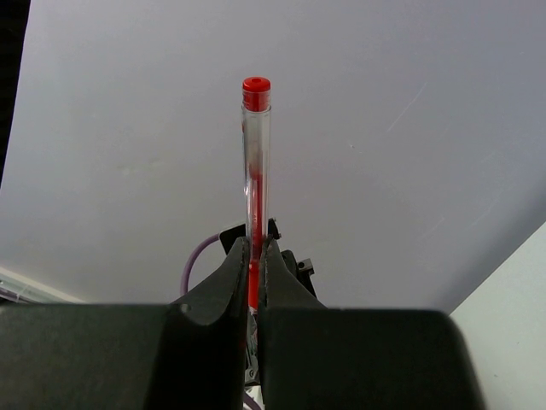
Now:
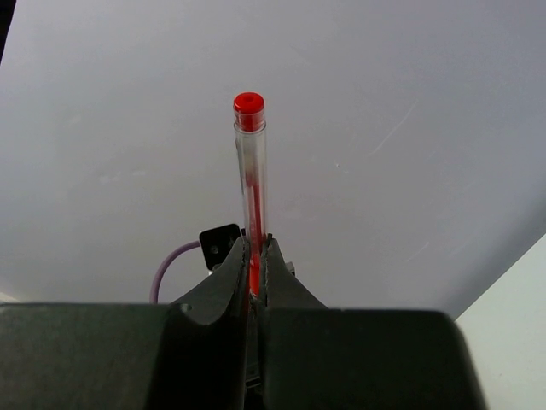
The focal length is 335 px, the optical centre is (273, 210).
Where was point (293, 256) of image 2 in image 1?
[311, 237]
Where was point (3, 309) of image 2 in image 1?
on the gripper
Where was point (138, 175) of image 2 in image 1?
[157, 166]
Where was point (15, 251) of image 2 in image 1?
[47, 243]
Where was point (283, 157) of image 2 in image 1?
[297, 141]
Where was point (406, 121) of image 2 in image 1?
[419, 98]
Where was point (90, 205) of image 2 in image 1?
[112, 197]
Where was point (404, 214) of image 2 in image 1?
[419, 191]
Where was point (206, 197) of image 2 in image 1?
[224, 184]
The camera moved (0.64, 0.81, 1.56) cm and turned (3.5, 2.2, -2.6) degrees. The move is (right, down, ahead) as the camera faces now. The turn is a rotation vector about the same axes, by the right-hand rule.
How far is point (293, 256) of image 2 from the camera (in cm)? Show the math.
Same point in image 1: (311, 237)
Lens distortion: small
Corrected for the turn = (311, 237) rotated by (-3.5, -2.2, 2.6) degrees = (297, 259)
Parallax in x = 297 - 293 = 4 px, too small to triangulate
Depth ≈ 65.2 cm
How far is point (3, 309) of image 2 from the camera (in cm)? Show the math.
Same point in image 1: it moves with the camera, so can't triangulate
Depth ≈ 3.4 cm
